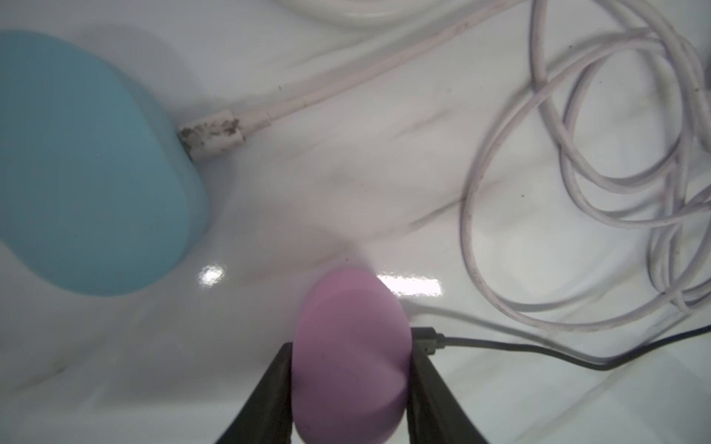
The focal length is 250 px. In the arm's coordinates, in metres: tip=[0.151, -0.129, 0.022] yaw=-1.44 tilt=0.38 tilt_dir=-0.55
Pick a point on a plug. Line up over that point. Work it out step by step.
Plug: at (427, 337)
Going straight down, the gripper lands at: (352, 357)
Error right in the picture ~ 0.034 m
Error up in the picture ~ 0.000 m
Picture right, in the arm's axes = (cos(yaw), sin(yaw)) = (cos(-1.44), sin(-1.44)) = (0.130, -0.991)
Picture up, in the arm's axes = (-sin(yaw), cos(yaw)) = (0.991, 0.130)
Move = error right * picture right + error up * picture up = 0.034 * (0.130, -0.991) + 0.000 * (0.991, 0.130) = (0.004, -0.034) m
New position = tip + move = (0.151, -0.129) + (0.004, -0.034) = (0.155, -0.163) m
Length of the move = sqrt(0.004**2 + (-0.034)**2) = 0.034 m
Lined up before moving (within 0.02 m)? 0.034 >= 0.02, so no
